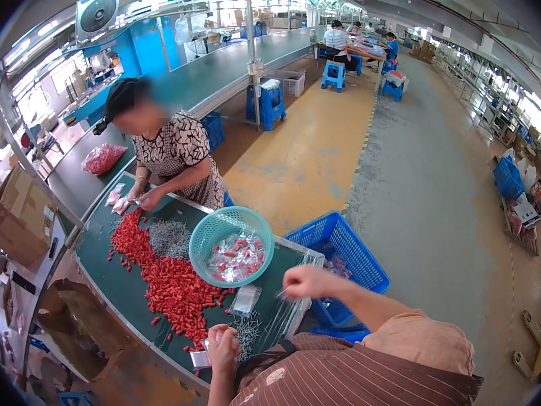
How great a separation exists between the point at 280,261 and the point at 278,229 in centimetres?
97.4

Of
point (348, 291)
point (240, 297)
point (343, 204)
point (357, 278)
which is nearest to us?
point (348, 291)

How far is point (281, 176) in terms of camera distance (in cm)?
195.7

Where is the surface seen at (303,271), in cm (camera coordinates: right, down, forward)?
(6.9, 14.5, 42.5)

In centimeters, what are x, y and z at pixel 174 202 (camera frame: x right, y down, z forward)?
(-42.4, -0.4, 85.5)

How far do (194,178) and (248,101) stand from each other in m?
1.66

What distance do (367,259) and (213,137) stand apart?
1852 millimetres

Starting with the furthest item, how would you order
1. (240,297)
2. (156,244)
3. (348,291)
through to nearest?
(156,244) → (240,297) → (348,291)

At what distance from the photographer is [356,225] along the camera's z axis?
1.64m

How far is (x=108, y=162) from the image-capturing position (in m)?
1.02

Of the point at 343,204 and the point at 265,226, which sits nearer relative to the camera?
the point at 265,226

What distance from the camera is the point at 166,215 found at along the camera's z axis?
832 mm

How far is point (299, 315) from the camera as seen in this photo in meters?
0.59

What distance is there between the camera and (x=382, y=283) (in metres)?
1.07

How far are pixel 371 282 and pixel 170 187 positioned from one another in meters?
1.28

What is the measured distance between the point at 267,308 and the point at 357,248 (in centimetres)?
82.8

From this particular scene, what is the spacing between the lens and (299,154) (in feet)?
6.90

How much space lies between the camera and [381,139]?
2.24 m

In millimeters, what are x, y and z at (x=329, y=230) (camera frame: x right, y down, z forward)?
(421, 194, 1435)

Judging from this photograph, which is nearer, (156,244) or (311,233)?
(156,244)

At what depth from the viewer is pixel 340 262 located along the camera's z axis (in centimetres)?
142.9

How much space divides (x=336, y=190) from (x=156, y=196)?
1.51m
